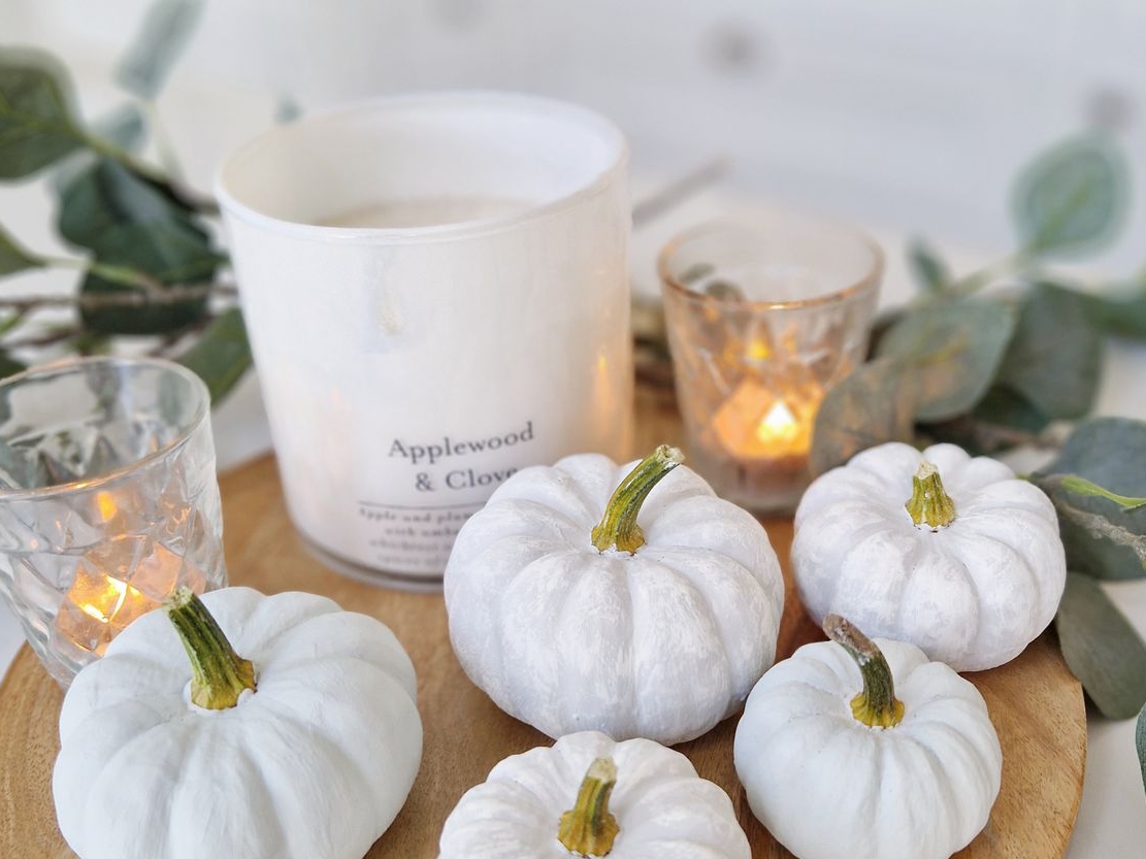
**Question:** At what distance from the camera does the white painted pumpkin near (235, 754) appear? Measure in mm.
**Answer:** It's roughly 414 millimeters from the lens.

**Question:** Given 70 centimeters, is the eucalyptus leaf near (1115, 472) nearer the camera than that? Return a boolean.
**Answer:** True

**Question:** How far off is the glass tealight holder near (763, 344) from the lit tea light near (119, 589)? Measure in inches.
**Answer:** The distance is about 7 inches.

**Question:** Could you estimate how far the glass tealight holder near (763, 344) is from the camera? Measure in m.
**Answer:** Close to 0.54 meters.

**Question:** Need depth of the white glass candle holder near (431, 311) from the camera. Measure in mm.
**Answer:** Approximately 475 millimeters.

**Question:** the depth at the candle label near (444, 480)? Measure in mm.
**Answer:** I'd say 505 millimeters.

